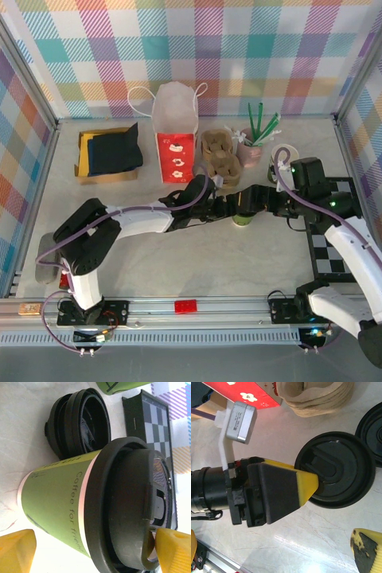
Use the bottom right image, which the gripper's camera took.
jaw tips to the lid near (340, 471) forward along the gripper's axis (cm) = 8
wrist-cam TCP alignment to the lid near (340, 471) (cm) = 7 to the right and 1 up
